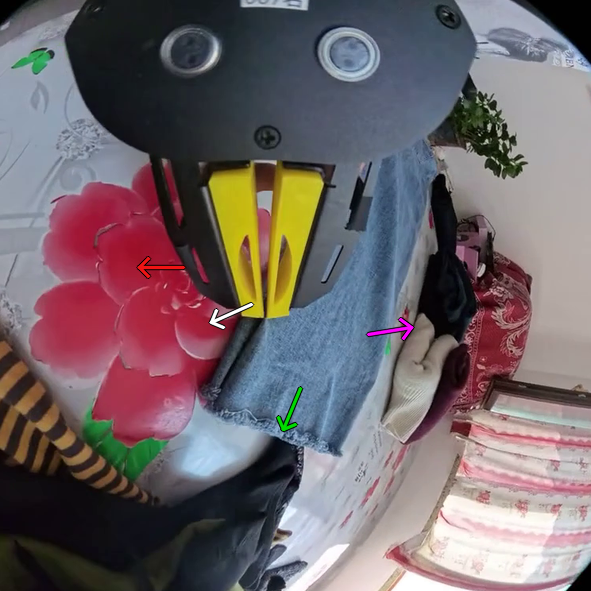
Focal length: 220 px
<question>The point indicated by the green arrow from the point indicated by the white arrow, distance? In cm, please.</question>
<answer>The distance is about 14.2 centimetres.</answer>
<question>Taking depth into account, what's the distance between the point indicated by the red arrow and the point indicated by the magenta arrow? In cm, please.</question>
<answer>Just about 70.2 centimetres.</answer>
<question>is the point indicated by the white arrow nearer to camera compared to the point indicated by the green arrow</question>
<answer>yes</answer>
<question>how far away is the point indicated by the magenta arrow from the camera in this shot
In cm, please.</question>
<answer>64.0 centimetres from the camera.</answer>
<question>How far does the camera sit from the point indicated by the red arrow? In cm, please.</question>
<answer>It's about 12.4 centimetres away.</answer>
